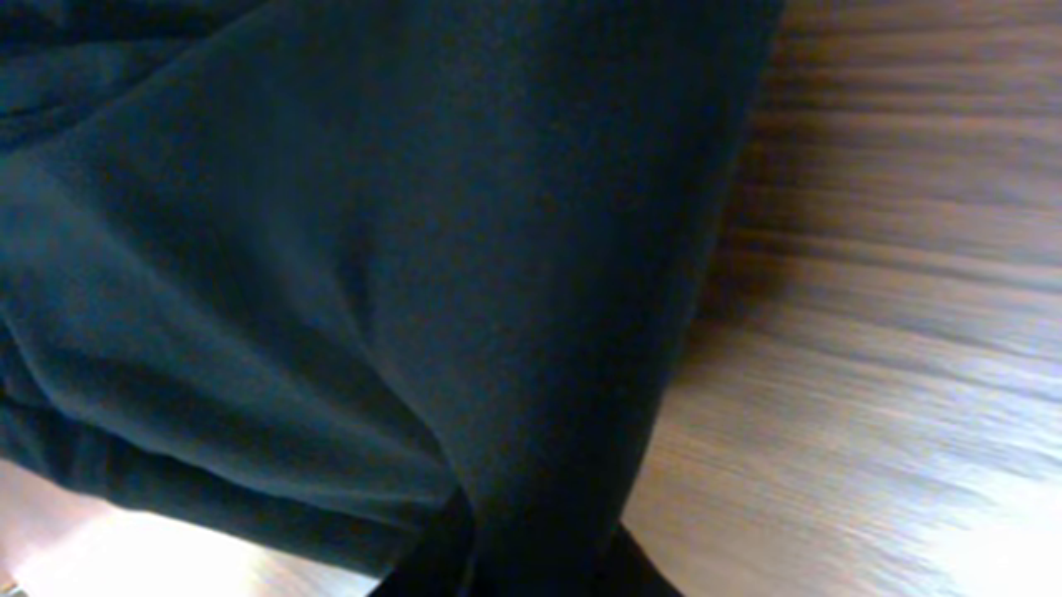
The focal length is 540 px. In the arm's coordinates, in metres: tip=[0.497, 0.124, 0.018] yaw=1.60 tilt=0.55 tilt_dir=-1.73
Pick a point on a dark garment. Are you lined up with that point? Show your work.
Dark garment: at (359, 201)
Where the gripper would land: (577, 437)
Gap right in the image ≈ -0.054 m
Gap up in the image ≈ 0.045 m
Image right, in the arm's axes = (cos(yaw), sin(yaw)) = (cos(1.60), sin(1.60)) = (-0.029, 1.000)
Image up, in the arm's axes = (-sin(yaw), cos(yaw)) = (-1.000, -0.029)
Move = gap right × image right + gap up × image up = -0.054 × (-0.029, 1.000) + 0.045 × (-1.000, -0.029) = (-0.043, -0.055) m
Target = tip + move = (0.497, 0.124) + (-0.043, -0.055) = (0.454, 0.069) m
Length of the move = √((-0.043)² + (-0.055)²) = 0.070 m
Lined up (within 0.02 m)? 0.070 ≥ 0.02, so no
